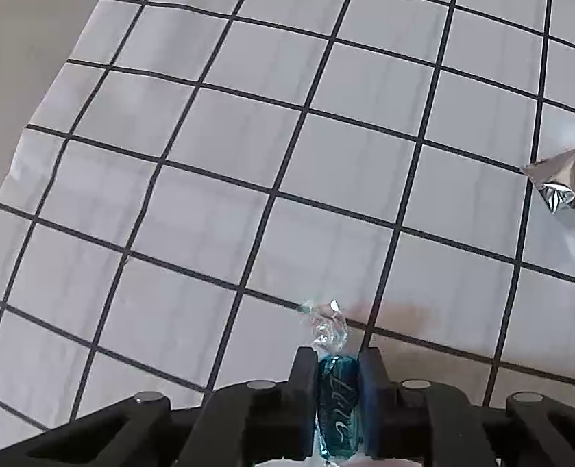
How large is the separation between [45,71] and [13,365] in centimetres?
13.5

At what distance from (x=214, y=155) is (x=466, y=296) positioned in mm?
108

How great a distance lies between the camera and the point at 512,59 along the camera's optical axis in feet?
0.660

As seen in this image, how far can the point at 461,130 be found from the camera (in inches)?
7.57

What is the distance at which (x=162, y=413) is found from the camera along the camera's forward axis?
94 millimetres

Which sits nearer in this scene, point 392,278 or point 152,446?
point 152,446

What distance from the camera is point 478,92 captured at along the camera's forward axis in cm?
19.7

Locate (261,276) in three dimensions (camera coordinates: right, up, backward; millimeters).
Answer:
(-9, -15, -181)

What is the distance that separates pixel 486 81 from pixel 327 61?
67 mm

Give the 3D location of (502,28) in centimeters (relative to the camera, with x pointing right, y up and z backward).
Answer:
(9.6, 9.5, -20.7)

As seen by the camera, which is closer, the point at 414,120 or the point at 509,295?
the point at 509,295

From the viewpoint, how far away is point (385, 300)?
0.574 feet

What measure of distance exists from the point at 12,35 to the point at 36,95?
51 mm

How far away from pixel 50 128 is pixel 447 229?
17.2 centimetres

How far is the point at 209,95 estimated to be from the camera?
20.5 centimetres

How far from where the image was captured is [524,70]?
0.653 feet

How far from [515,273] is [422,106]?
0.075 metres

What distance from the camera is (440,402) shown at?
3.59 inches

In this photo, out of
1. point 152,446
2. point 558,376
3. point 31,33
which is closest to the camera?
point 152,446

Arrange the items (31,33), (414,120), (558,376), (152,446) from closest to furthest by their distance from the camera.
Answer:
(152,446) < (558,376) < (414,120) < (31,33)

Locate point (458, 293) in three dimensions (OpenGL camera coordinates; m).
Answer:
(0.060, -0.021, -0.174)

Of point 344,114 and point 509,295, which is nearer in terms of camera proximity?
point 509,295

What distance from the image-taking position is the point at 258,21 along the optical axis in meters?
0.215
